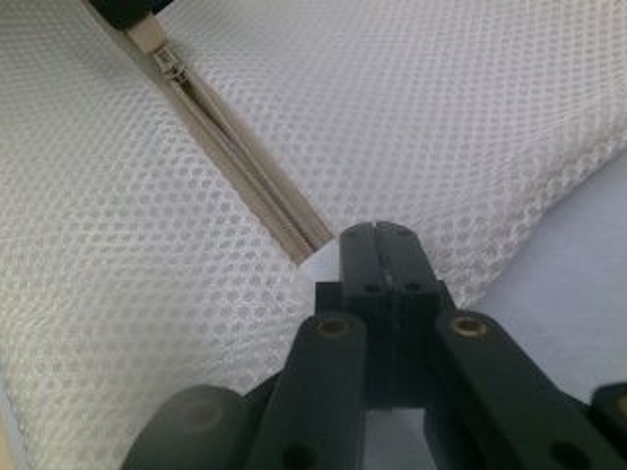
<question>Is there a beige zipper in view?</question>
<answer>Yes.</answer>
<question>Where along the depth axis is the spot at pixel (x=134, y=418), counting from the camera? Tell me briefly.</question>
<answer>Approximately 86mm.</answer>
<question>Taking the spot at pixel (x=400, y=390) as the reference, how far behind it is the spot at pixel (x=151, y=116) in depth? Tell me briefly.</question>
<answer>The spot at pixel (x=151, y=116) is 68mm farther back.</answer>
